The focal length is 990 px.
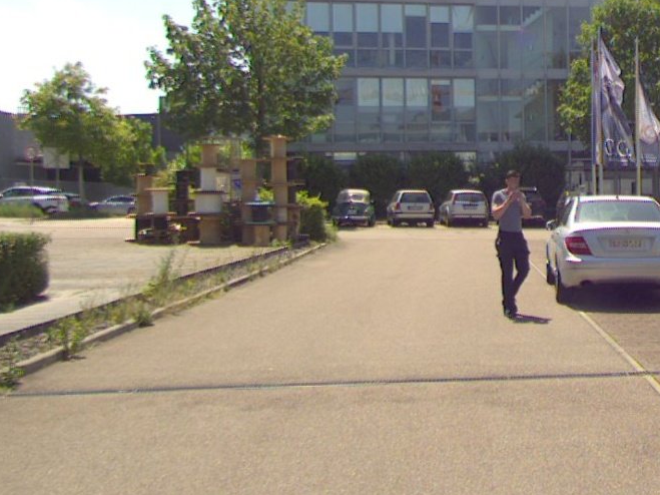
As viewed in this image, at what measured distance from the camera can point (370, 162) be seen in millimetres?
46969

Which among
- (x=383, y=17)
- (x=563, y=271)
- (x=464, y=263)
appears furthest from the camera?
(x=383, y=17)

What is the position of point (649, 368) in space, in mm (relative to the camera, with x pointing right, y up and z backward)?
(2658, -988, -8036)

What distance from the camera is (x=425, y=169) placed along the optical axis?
151 feet

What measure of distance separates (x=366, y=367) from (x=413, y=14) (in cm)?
4473

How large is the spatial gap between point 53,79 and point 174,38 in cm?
911

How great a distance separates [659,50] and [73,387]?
36689 millimetres

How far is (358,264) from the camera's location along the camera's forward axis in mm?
21474

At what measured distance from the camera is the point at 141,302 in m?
12.6

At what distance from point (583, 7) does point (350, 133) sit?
13839 mm

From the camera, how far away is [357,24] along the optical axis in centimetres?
4999

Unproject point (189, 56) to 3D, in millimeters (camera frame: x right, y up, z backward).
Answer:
(-5075, 6985, -39562)

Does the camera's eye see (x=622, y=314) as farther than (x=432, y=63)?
No

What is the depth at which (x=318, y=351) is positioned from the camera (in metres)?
9.74

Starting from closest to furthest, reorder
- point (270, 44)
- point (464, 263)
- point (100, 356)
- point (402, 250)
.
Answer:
point (100, 356) → point (464, 263) → point (402, 250) → point (270, 44)

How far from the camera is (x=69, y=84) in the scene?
47.9 meters

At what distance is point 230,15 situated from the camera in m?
39.1

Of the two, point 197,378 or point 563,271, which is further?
point 563,271

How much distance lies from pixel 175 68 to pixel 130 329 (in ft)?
94.4

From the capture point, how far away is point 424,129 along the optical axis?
1976 inches

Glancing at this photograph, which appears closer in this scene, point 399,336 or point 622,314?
point 399,336

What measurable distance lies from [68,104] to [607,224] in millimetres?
39201

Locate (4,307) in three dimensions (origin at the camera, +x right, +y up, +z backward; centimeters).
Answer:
(-360, -64, -1258)
